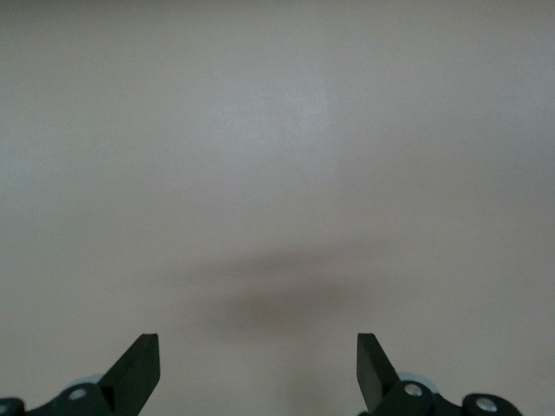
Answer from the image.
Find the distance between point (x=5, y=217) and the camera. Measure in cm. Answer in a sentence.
Point (x=5, y=217) appears at a camera distance of 58.9 cm.

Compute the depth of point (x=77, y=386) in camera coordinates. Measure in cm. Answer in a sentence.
The camera is separated from point (x=77, y=386) by 10.9 cm.

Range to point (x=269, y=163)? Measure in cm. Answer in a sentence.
Along the camera's viewing axis, point (x=269, y=163) is 58.4 cm out.

